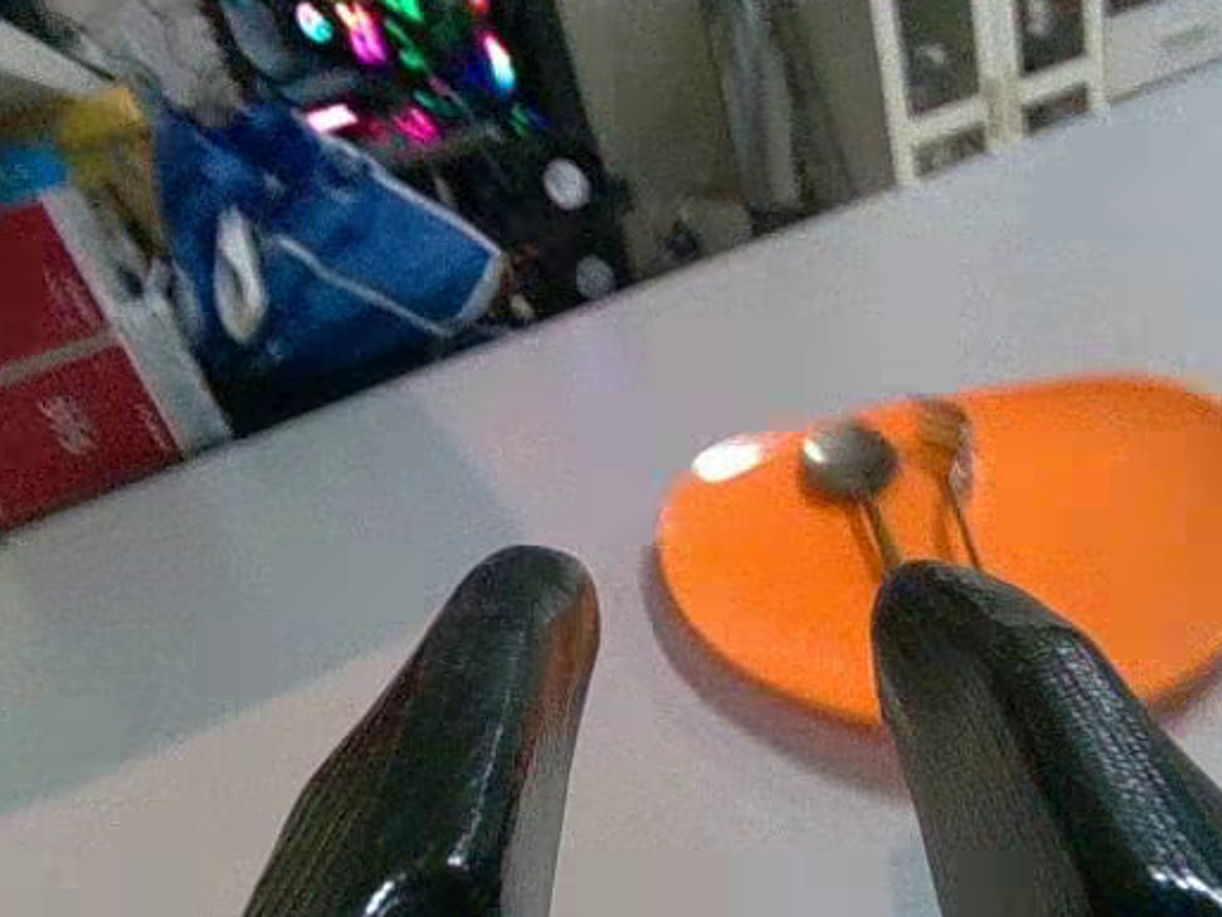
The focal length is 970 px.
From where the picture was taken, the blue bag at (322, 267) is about 32.6 in away.
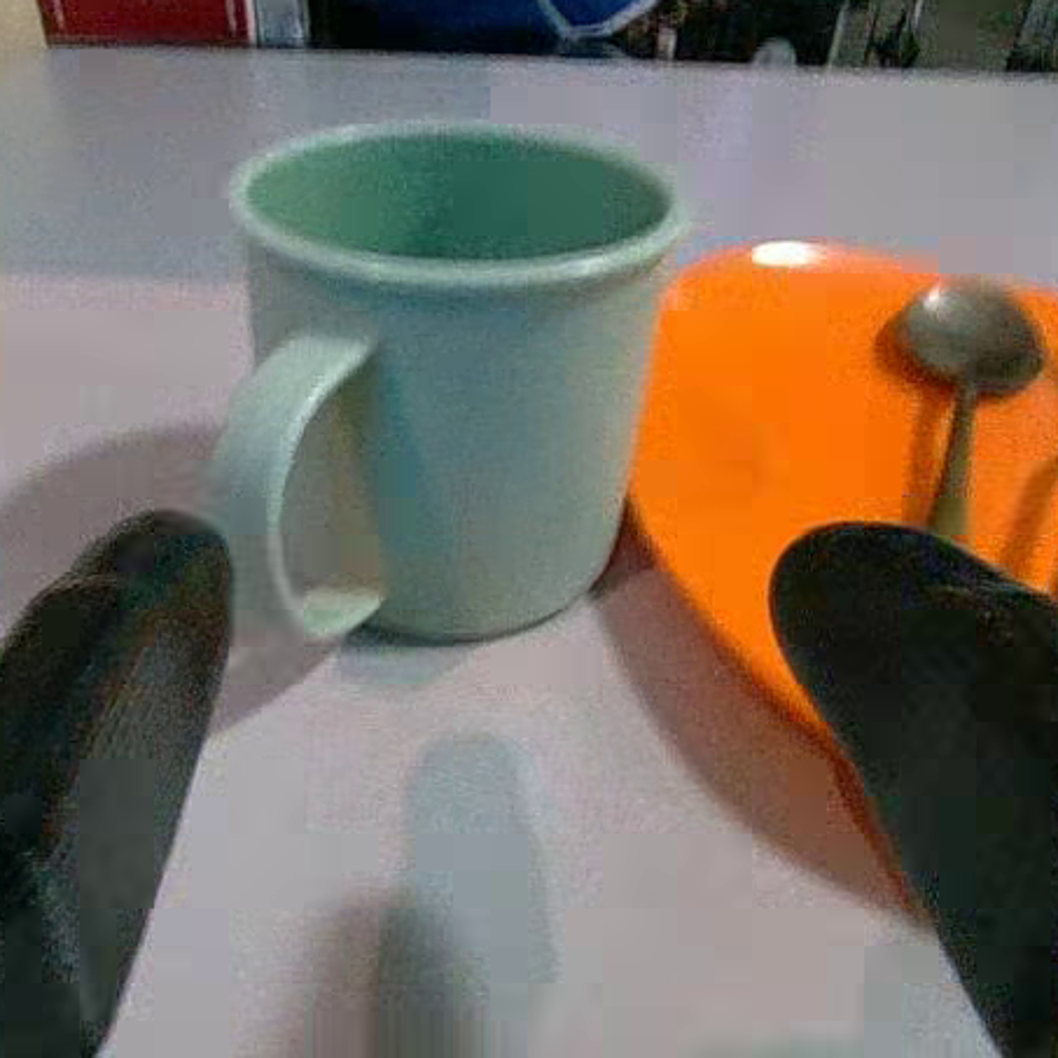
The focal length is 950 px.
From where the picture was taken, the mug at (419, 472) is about 6.4 in away.
